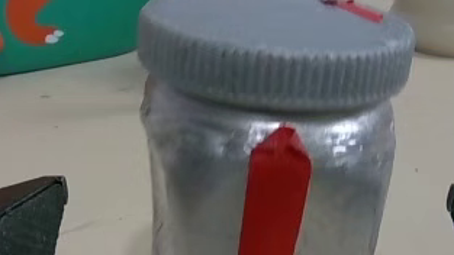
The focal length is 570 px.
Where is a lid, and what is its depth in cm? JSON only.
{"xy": [276, 42], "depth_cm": 7.9}
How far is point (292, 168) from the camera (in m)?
0.09
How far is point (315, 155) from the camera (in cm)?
8.6
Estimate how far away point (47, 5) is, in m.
0.40
